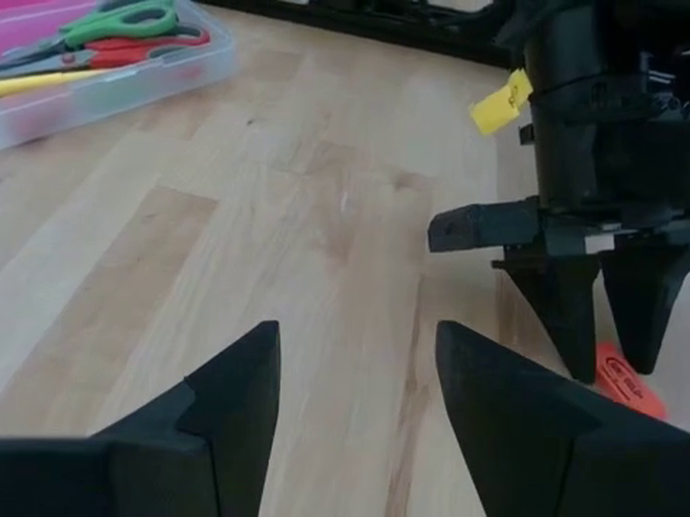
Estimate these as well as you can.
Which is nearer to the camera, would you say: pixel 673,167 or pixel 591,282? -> pixel 673,167
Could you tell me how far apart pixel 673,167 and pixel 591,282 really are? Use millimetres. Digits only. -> 65
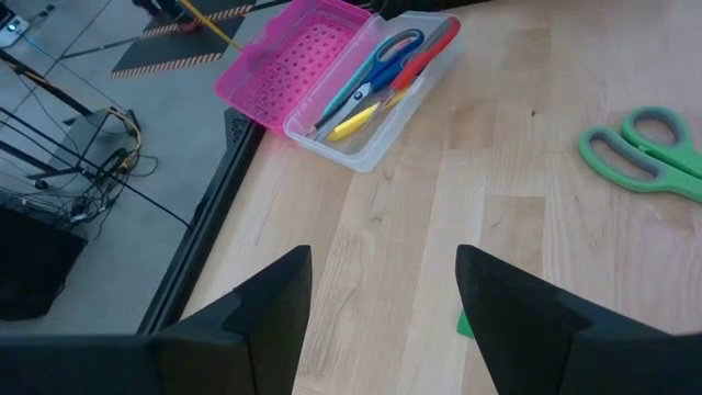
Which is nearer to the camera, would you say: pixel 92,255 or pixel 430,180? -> pixel 430,180
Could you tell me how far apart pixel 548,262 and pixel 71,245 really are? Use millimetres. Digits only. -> 2465
